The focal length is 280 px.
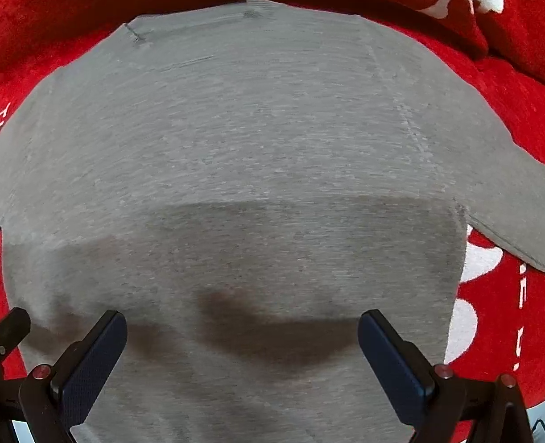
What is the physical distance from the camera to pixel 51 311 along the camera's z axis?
0.589 ft

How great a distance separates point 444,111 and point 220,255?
0.21 metres

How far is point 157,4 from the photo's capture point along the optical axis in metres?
0.18

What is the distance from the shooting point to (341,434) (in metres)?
0.16

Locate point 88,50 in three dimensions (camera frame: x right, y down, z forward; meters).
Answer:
(-0.196, -0.195, 0.209)

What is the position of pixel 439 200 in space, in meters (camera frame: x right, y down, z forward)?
(0.119, -0.016, 0.167)

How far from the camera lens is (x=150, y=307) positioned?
0.17 m

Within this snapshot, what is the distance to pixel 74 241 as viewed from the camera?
18.0 centimetres

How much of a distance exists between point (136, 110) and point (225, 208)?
0.11 meters

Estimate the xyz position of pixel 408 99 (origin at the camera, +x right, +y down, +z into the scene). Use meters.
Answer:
(0.107, -0.094, 0.179)

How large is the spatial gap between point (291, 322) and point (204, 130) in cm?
14.3

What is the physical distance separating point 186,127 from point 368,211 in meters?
0.14

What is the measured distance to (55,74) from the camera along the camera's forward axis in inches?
8.11

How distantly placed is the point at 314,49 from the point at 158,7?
0.15 meters

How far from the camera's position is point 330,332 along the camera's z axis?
168 millimetres

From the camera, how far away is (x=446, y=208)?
0.17m

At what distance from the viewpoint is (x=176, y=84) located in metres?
0.19

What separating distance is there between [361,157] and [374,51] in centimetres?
10.3
